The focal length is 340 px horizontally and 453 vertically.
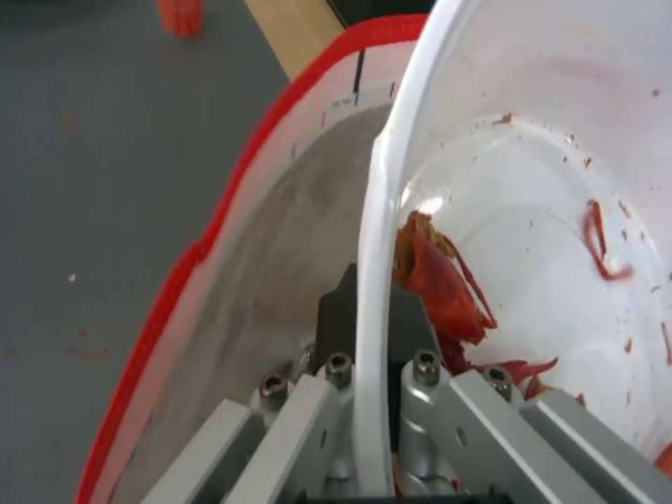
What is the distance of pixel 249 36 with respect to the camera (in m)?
0.509

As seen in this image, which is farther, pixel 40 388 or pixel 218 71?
pixel 218 71

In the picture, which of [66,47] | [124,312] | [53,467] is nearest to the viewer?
[53,467]

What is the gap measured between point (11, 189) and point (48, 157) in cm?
4.1

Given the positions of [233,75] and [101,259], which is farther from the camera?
[233,75]

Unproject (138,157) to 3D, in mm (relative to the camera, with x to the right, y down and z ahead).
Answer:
(-232, -83, 393)

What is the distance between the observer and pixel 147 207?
37.5 centimetres

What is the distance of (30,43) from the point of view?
1.345 ft

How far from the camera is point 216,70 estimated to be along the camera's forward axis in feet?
1.540

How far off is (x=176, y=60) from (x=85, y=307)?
0.271 m

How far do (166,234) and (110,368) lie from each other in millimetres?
113

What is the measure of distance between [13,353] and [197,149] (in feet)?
0.755

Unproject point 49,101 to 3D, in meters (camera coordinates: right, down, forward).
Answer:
(-0.334, -0.131, 0.389)

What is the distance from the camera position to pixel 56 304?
0.319m

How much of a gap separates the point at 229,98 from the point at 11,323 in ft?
0.967

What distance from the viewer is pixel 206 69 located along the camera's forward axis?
1.525 feet

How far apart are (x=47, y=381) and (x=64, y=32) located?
13.24 inches

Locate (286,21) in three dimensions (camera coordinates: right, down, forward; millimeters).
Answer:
(-82, -278, 543)

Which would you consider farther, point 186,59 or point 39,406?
point 186,59

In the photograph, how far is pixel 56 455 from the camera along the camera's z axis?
0.280 m

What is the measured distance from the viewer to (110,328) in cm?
32.3

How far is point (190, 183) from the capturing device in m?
0.399

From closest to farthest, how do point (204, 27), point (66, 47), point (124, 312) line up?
1. point (124, 312)
2. point (66, 47)
3. point (204, 27)
